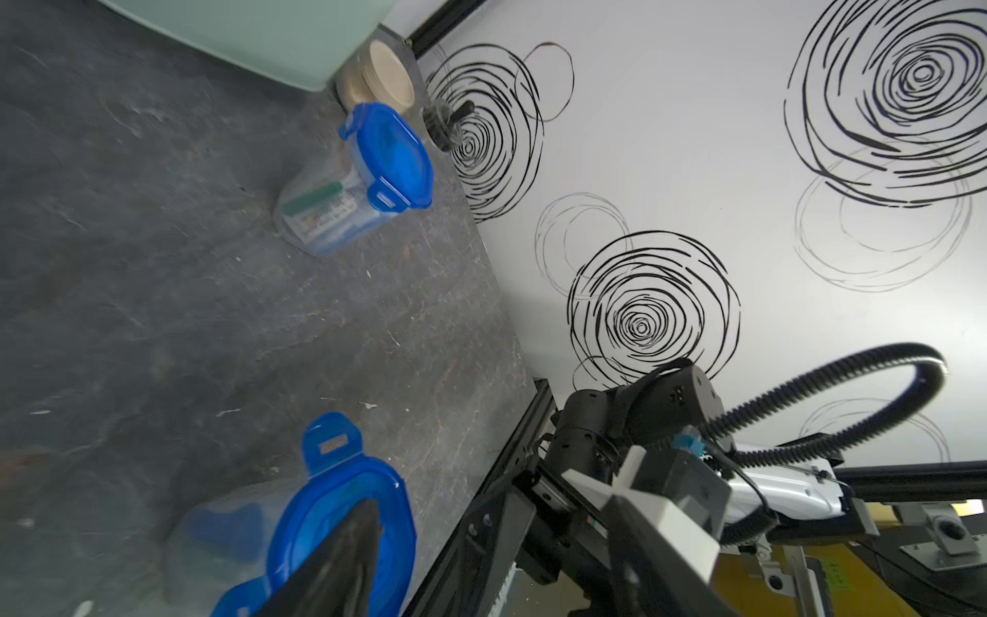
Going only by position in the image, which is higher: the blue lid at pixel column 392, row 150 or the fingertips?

the blue lid at pixel column 392, row 150

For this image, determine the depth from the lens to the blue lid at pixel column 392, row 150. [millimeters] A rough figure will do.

293

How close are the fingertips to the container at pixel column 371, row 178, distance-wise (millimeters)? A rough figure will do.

255

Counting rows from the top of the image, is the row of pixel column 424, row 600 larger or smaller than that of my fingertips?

larger

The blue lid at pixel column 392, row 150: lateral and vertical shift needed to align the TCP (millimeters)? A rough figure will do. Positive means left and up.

83, 71

